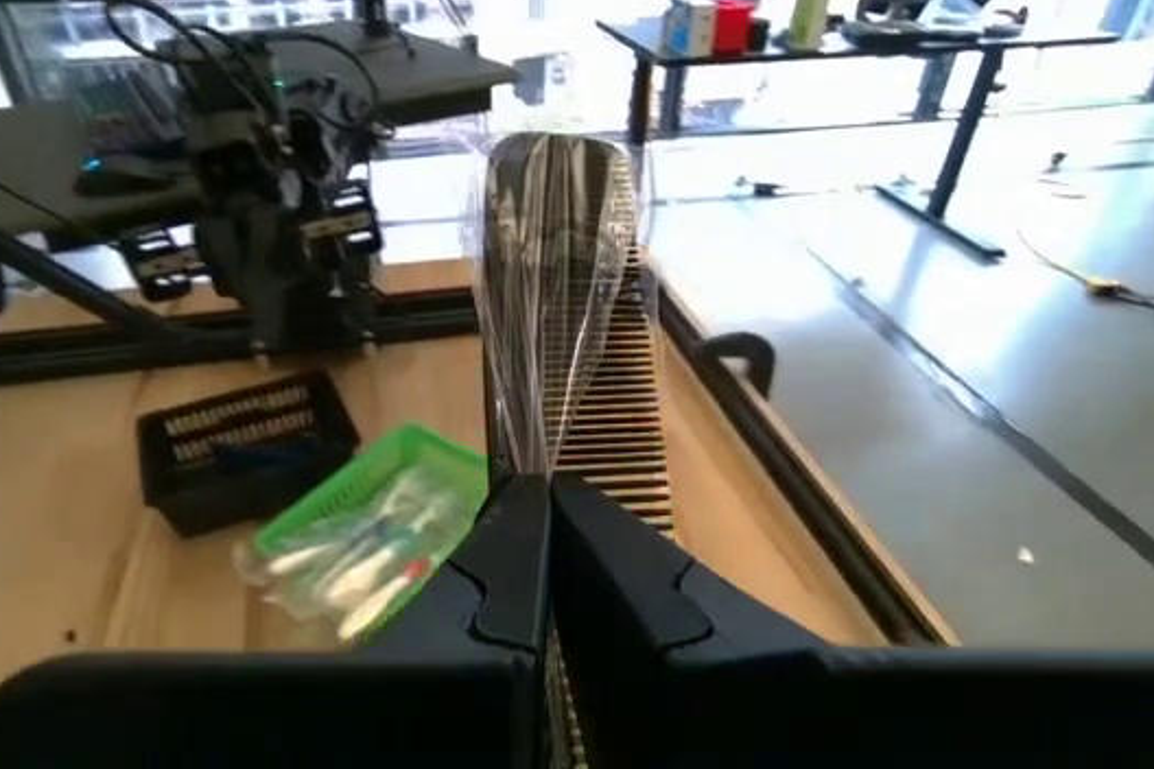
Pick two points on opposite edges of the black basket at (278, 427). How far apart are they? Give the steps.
Actual size ≈ 16.2 cm
Edges: (143, 480), (355, 429)
Size in the image = √((355 − 143)² + (480 − 429)²) = 218 px
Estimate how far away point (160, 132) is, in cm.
109.2
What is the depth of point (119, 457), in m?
0.621
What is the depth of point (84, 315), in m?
0.801
